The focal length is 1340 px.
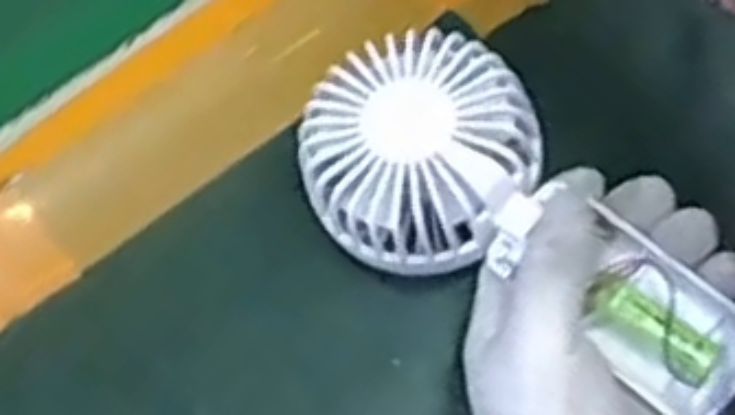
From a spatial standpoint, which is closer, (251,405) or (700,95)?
(251,405)

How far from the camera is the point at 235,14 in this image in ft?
1.799

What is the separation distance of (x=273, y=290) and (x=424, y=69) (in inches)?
3.96

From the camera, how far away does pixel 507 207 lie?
0.479 meters

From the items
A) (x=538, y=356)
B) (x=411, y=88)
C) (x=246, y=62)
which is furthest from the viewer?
(x=246, y=62)

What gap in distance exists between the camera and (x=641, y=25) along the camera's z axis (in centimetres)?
56.6

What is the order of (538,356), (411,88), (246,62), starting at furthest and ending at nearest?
(246,62) > (411,88) > (538,356)

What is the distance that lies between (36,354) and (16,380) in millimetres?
12

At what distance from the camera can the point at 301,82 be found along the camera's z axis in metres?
0.538

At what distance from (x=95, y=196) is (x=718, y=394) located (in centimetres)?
23.9

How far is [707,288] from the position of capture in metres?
0.468

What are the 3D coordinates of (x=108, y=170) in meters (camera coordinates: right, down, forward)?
(-0.100, -0.014, 0.516)

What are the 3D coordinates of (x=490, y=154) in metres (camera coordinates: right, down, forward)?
(0.044, -0.019, 0.477)

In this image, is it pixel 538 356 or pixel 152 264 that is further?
pixel 152 264

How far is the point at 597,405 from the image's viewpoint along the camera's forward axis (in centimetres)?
44.5

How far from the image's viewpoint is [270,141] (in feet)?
1.704

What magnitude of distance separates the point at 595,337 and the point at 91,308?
18.5 centimetres

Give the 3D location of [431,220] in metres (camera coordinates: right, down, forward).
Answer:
(0.023, 0.005, 0.482)

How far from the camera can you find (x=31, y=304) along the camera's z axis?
502 mm

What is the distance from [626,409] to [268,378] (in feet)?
0.425

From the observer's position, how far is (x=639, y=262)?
0.471m

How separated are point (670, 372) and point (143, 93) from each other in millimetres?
227

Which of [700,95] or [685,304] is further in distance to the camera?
[700,95]
